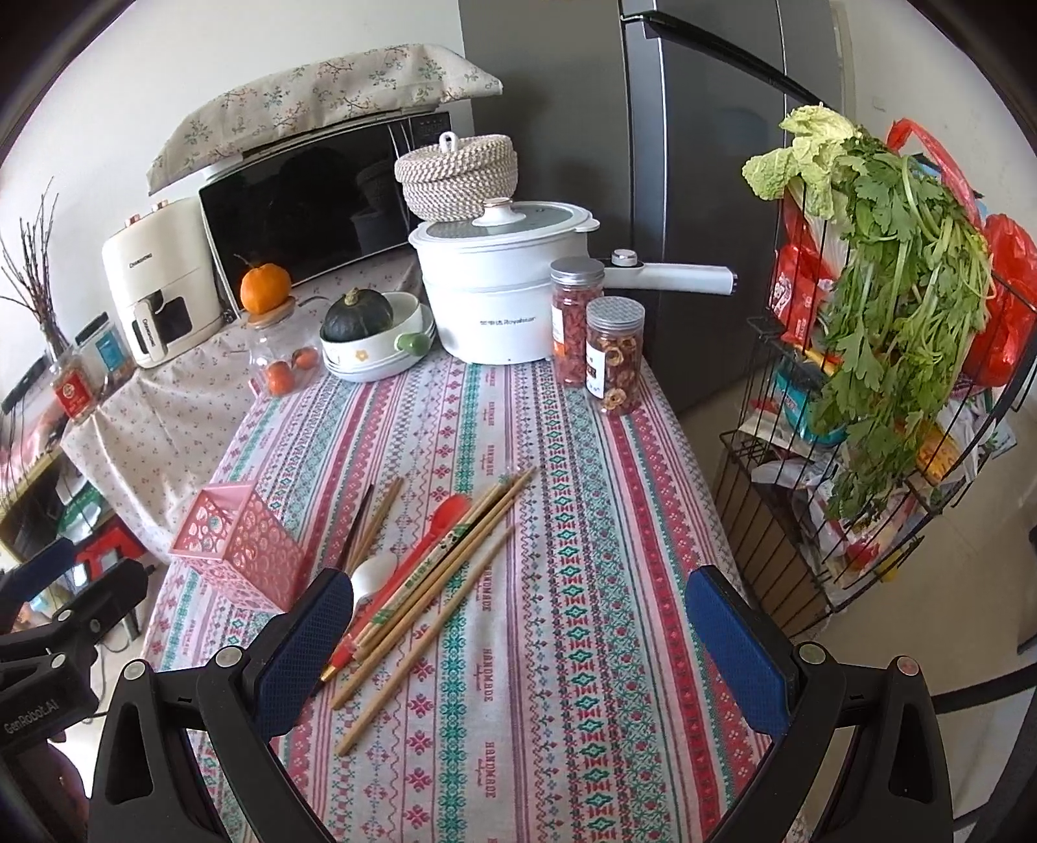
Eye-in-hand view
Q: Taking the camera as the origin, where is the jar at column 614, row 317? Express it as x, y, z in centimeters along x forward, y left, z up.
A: (35.1, -8.6, 13.0)
